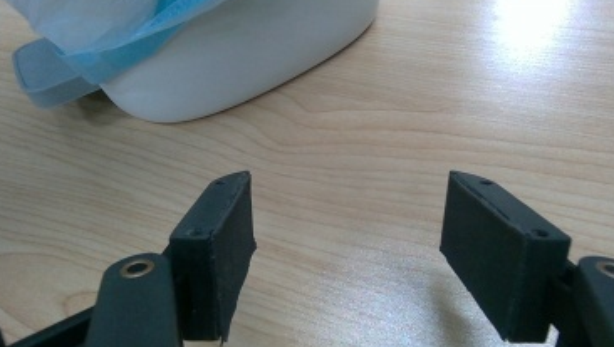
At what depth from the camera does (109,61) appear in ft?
0.500

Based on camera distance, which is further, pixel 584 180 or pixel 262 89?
pixel 262 89

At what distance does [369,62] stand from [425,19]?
5.5cm

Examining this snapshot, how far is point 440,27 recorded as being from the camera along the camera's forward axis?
0.214m

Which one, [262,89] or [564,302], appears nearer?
[564,302]

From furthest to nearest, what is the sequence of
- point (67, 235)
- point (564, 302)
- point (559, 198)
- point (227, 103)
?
point (227, 103) → point (67, 235) → point (559, 198) → point (564, 302)

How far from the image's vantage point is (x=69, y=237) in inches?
6.04

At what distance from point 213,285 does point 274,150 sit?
105 mm

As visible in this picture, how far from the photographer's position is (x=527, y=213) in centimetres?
7.3

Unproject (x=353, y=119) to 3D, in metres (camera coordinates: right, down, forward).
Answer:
(0.022, -0.026, 0.174)

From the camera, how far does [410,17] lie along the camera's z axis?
22.7 cm

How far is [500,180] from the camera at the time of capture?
0.139 metres

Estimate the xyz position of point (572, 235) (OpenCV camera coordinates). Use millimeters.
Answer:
(90, 21, 119)

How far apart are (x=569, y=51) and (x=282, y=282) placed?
0.183 meters

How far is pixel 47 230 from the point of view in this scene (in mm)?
158

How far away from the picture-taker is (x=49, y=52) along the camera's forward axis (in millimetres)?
201

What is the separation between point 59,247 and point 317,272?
10.8 cm

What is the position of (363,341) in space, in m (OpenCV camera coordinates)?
(0.017, 0.051, 0.109)

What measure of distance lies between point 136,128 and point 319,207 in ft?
0.377

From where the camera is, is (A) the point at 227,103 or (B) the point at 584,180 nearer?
(B) the point at 584,180

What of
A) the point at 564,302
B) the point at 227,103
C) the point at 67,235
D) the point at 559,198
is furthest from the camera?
the point at 227,103

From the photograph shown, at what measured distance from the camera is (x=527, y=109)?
0.161 m

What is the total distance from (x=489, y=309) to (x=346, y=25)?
167mm
